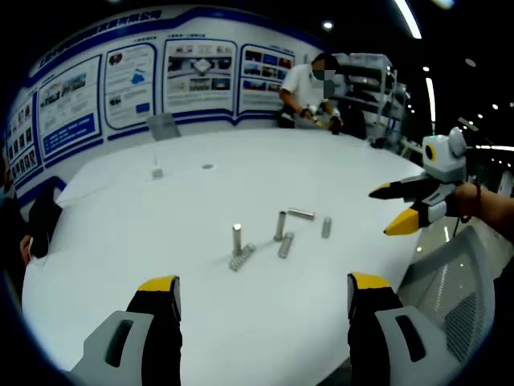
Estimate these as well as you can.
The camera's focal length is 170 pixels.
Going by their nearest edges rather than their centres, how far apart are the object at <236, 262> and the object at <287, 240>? 3.7 centimetres.
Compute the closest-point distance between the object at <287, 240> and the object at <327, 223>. 5.9 centimetres.
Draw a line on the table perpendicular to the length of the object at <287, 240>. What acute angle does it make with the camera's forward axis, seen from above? 66°.
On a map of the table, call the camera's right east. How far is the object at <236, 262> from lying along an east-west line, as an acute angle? 58°.
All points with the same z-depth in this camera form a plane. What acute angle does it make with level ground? 59°.
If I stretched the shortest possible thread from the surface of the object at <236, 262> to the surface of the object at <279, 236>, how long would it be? 3.8 centimetres.
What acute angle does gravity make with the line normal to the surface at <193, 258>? 0°.
